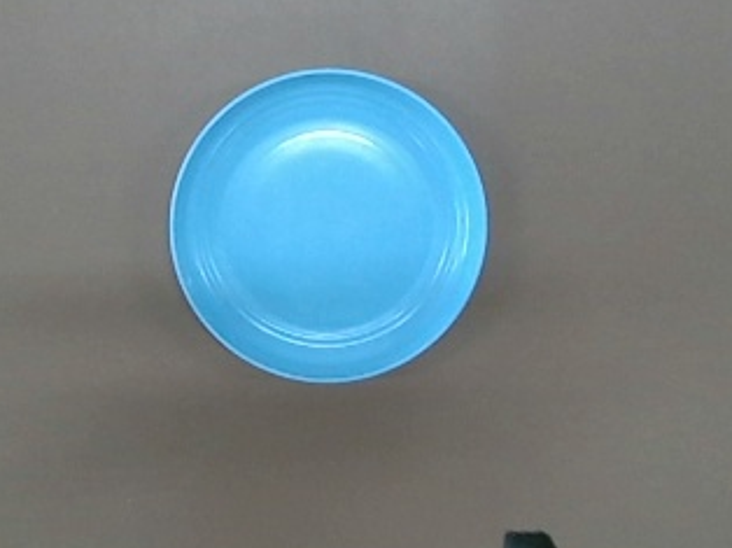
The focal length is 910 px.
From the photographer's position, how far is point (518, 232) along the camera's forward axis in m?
0.59

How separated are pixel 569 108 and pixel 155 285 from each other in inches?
11.43

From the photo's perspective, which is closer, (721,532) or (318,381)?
(318,381)

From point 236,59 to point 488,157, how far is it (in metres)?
0.17

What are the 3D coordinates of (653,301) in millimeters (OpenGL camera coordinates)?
(188, -17, -612)

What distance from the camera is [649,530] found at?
0.64 meters

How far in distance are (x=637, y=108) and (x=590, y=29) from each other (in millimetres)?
59

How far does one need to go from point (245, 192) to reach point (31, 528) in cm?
27.1

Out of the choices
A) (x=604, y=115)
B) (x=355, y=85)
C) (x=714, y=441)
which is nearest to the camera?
(x=355, y=85)

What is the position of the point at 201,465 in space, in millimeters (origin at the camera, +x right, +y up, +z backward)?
(-110, -127, -607)

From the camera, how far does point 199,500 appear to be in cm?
61.1

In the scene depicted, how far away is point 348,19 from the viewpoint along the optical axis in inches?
22.04

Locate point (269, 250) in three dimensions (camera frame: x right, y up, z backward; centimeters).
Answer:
(-6.3, 1.5, -57.7)

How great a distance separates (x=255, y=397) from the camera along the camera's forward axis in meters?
0.60

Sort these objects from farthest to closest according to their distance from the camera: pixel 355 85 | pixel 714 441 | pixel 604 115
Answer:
pixel 714 441 > pixel 604 115 > pixel 355 85

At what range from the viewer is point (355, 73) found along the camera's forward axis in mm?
539

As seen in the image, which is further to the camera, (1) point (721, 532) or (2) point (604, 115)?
(1) point (721, 532)

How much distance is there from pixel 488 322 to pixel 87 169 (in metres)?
0.28

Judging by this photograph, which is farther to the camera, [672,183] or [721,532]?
[721,532]

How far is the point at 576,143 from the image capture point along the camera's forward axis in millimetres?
588

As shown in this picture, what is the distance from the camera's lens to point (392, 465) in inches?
24.34

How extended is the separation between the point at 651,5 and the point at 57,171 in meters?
0.39

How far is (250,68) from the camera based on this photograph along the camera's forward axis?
560 mm
